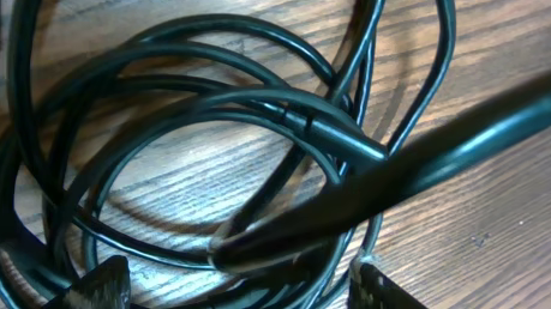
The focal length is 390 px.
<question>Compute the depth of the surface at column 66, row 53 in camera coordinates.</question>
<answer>10.2 centimetres</answer>
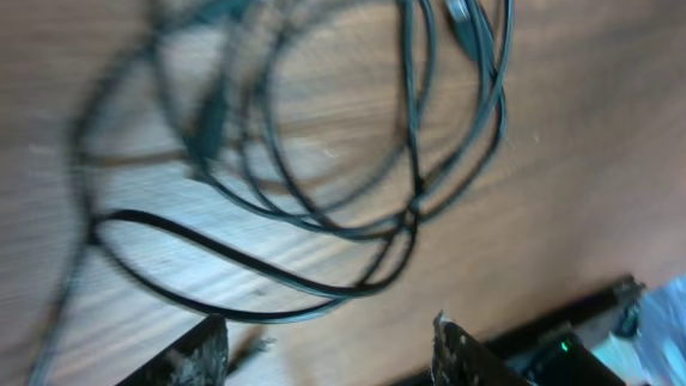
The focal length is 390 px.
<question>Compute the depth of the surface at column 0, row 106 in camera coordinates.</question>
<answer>14.5 centimetres</answer>
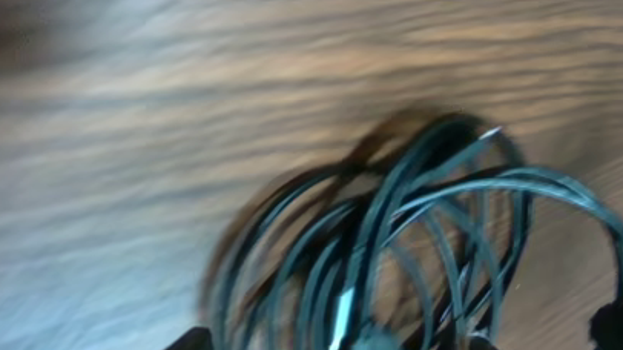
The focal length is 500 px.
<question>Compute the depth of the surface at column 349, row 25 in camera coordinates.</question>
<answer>16.5 centimetres</answer>
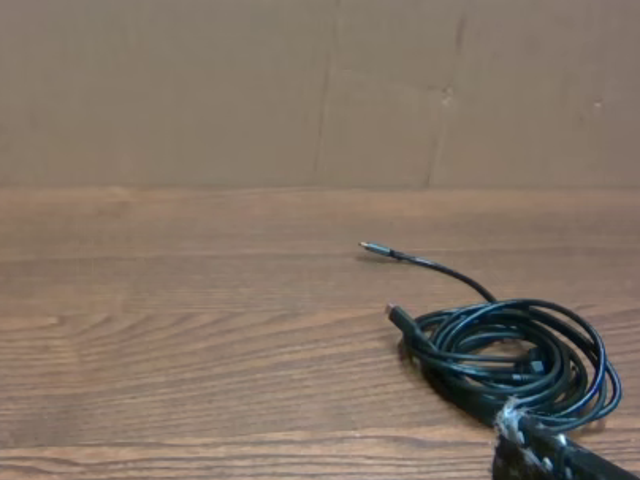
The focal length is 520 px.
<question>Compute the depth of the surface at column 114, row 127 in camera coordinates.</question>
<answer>55.4 centimetres</answer>
